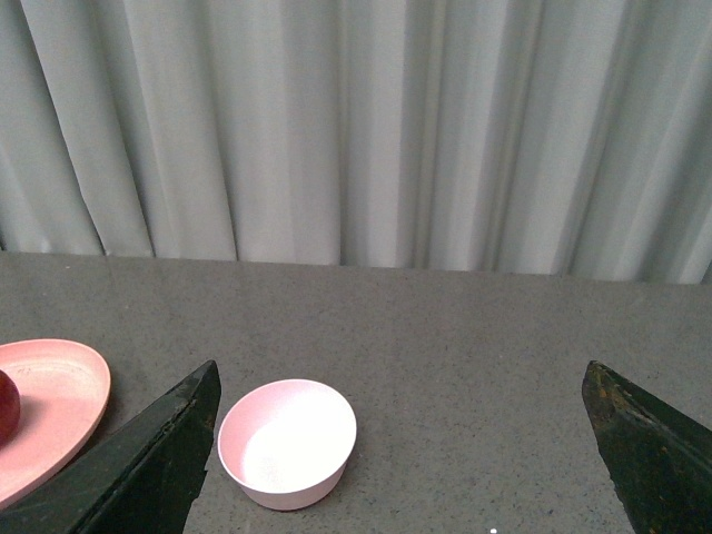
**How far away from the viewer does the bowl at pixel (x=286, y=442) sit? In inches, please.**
17.0 inches from the camera.

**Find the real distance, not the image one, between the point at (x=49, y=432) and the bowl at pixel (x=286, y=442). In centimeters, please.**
I'd say 23.5 centimeters.

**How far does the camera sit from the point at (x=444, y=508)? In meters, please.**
Close to 0.377 meters.

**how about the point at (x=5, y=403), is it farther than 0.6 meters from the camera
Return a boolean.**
False

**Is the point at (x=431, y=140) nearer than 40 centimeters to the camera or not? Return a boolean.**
False

